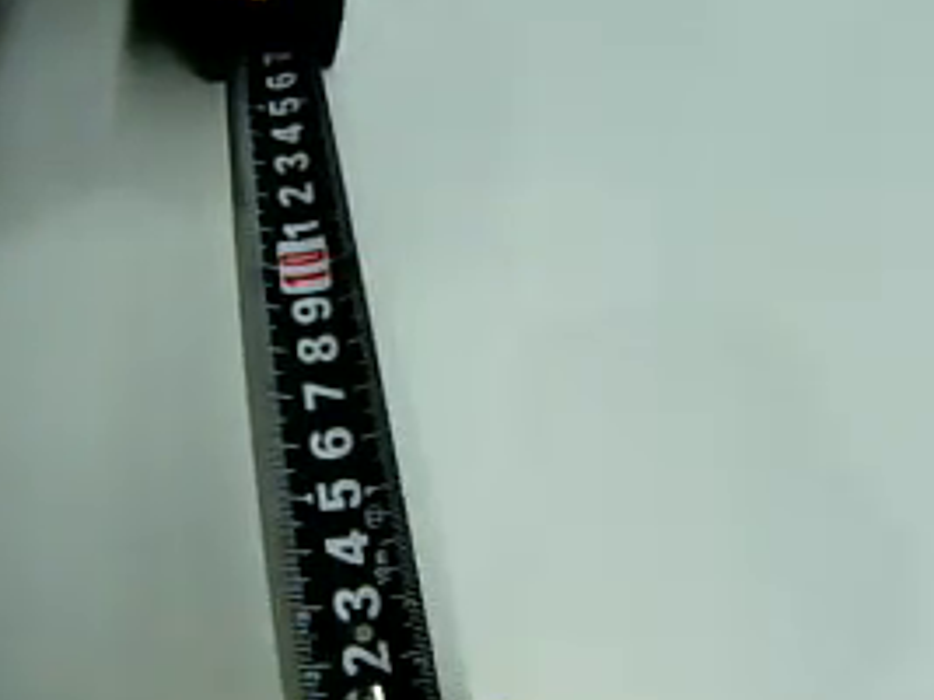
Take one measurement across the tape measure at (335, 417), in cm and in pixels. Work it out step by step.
Actual size ~ 2.3 cm
Opposite edges: (258, 431), (382, 409)
Size in the image = sqrt((382 - 258)**2 + (431 - 409)**2) = 126 px
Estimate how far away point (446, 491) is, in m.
0.138
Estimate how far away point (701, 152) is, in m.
0.171
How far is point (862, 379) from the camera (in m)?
0.145
